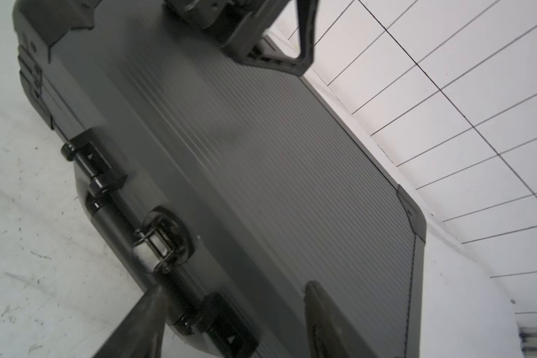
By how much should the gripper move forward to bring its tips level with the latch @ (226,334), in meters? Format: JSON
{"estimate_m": 0.021}
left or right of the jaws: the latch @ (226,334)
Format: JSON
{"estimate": "left"}
